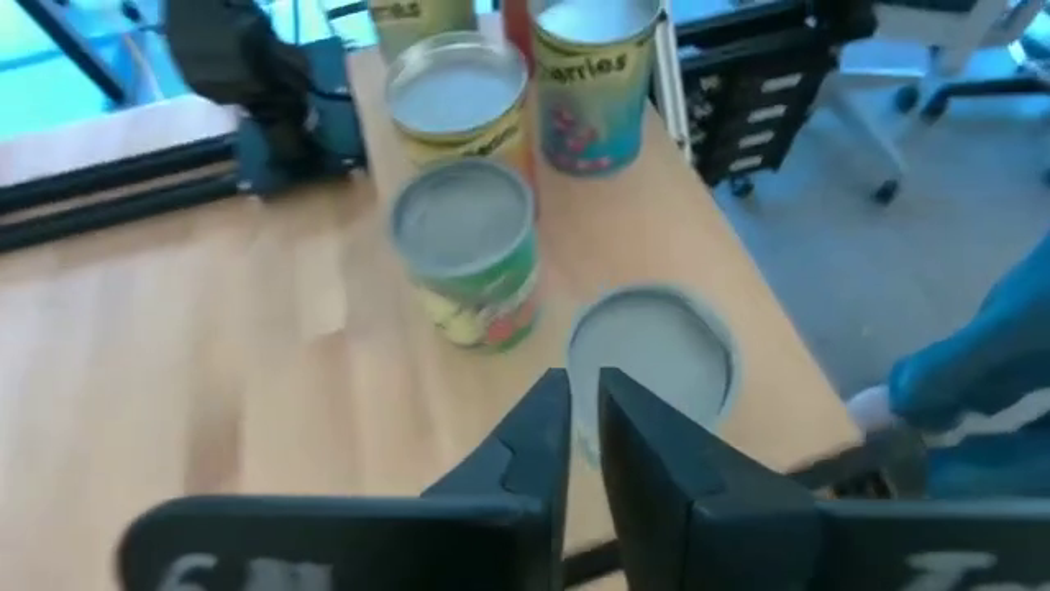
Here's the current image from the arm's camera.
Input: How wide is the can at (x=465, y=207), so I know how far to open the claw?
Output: ~6 cm
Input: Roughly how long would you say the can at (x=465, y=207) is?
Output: ~9 cm
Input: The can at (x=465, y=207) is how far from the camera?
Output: ~24 cm
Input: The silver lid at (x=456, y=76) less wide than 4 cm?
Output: no
